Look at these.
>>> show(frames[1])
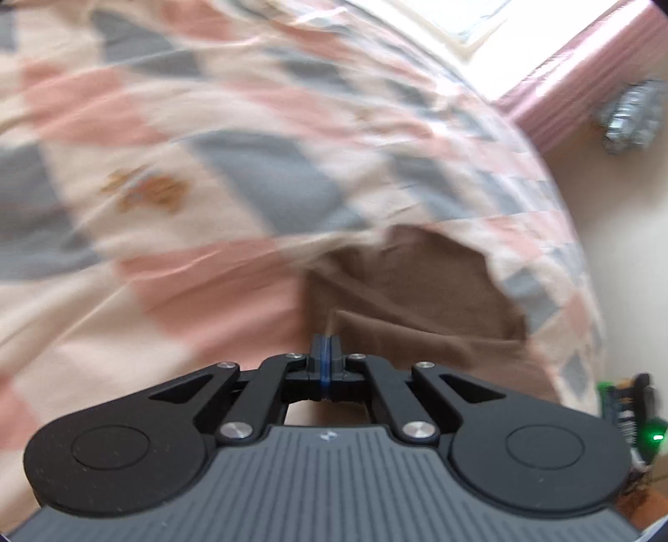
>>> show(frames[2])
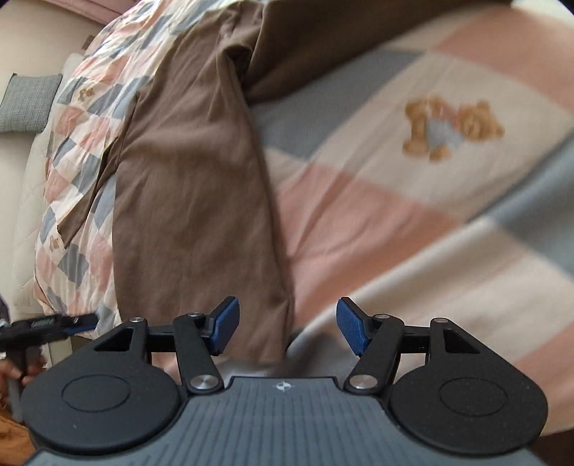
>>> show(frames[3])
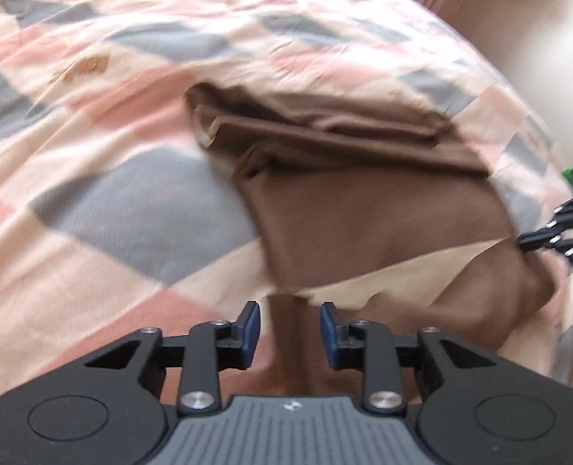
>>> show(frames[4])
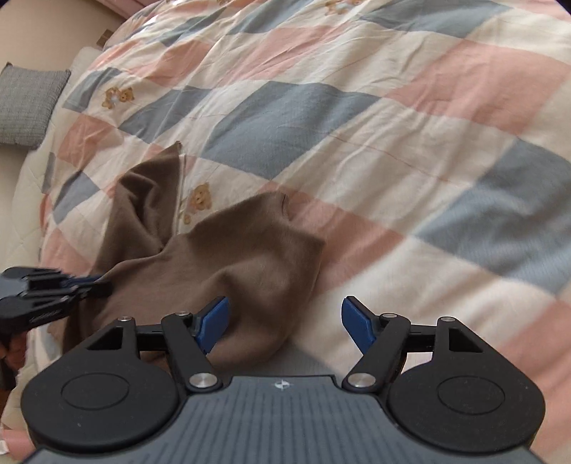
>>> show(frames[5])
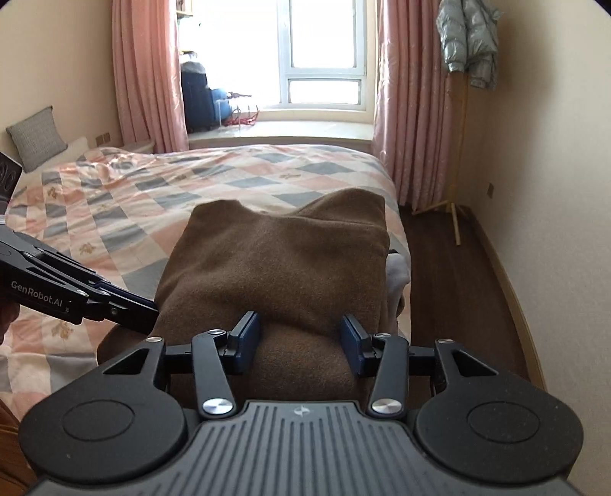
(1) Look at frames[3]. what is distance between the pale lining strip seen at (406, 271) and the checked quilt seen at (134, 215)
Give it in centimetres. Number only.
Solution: 21.8
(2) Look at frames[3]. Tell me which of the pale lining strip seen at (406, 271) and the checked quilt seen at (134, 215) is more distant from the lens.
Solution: pale lining strip
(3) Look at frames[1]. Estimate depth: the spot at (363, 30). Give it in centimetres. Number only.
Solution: 65.0
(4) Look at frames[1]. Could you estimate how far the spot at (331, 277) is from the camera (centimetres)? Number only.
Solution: 27.7
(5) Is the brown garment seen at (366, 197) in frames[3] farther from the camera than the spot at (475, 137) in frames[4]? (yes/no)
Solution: yes
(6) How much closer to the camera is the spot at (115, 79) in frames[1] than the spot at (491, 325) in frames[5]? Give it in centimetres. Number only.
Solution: 91.0
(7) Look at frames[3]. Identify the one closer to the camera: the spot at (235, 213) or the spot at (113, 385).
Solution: spot at (113, 385)
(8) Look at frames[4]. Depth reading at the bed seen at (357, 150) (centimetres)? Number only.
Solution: 22.0
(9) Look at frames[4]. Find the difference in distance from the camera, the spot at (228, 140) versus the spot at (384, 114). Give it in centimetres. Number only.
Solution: 7.2
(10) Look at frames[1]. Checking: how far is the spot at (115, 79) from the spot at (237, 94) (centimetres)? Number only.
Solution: 15.5
